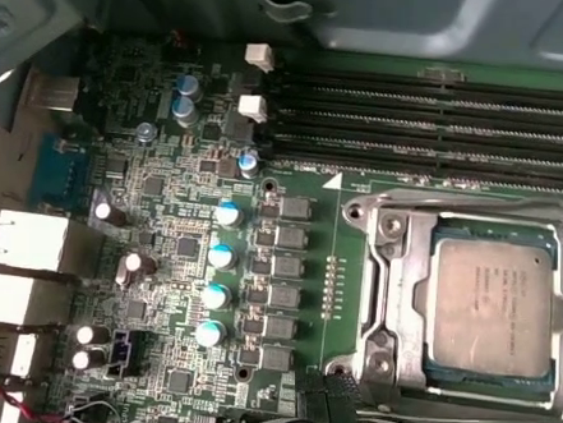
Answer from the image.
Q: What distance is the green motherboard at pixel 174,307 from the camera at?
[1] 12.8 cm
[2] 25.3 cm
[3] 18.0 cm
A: 3
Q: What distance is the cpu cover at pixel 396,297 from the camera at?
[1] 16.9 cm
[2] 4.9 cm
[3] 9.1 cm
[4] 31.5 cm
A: 1
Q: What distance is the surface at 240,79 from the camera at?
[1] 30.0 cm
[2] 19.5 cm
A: 2
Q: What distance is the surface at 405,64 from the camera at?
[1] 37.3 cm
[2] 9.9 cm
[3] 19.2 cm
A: 3
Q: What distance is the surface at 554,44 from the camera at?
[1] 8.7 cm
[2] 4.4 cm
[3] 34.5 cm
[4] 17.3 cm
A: 4
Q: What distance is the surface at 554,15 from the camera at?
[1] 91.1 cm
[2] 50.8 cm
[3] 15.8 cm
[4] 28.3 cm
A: 3
